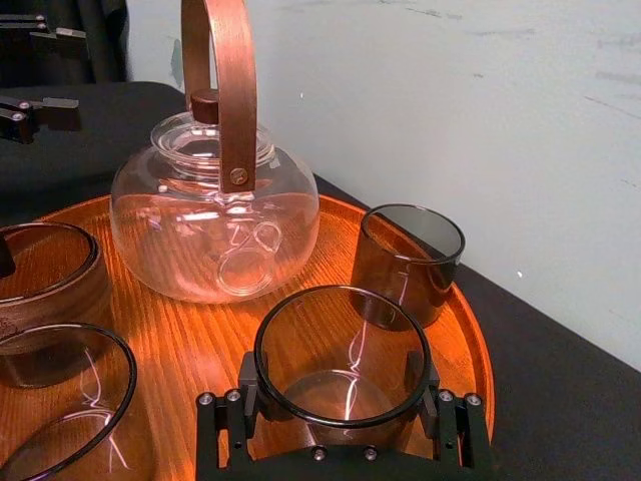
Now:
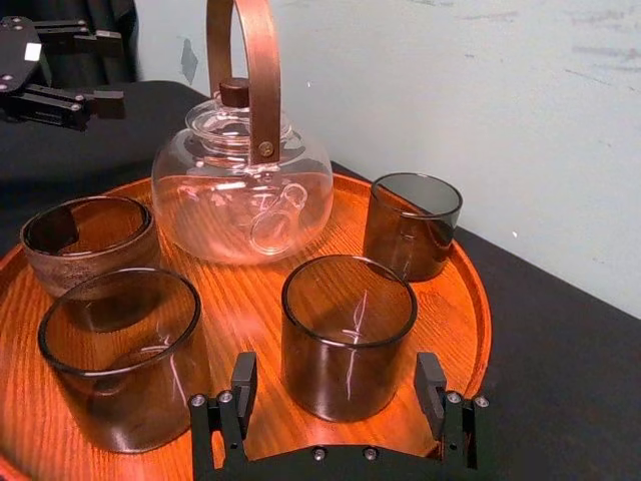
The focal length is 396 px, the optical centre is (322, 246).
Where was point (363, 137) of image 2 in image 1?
[357, 156]
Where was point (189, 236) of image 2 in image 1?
[149, 270]
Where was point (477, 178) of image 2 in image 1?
[480, 210]
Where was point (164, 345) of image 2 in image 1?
[105, 410]
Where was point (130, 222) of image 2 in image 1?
[76, 254]
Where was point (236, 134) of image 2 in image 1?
[209, 156]
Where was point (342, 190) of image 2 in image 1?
[331, 215]
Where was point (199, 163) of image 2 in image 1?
[162, 188]
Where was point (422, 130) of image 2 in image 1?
[421, 153]
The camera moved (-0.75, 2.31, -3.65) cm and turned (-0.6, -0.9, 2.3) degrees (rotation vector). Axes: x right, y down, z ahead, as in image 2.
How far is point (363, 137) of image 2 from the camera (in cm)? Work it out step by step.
In image 1: (357, 156)
Lens distortion: small
Corrected for the turn = (357, 156) rotated by (0.6, 0.9, -2.3) degrees = (360, 150)
Disparity in y = 150 - 137 = 13 px
Pixels from centre = 150 - 246 = -96 px
Depth = (focal length × move down - pixels from centre × move ahead) / disparity = (396 × 2.31 - (-96) × (-3.65)) / 13 = (914.76 - 350.4) / 13 = 564.36 / 13 = 43.4 cm
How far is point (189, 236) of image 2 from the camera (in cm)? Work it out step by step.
In image 1: (149, 270)
Lens distortion: small
Corrected for the turn = (149, 270) rotated by (0.6, 0.9, -2.3) degrees = (157, 272)
Disparity in y = 272 - 236 = 36 px
Pixels from centre = 272 - 246 = 26 px
Depth = (focal length × move down - pixels from centre × move ahead) / disparity = (396 × 2.31 - 26 × (-3.65)) / 36 = (914.76 - (-94.9)) / 36 = 1009.66 / 36 = 28.0 cm
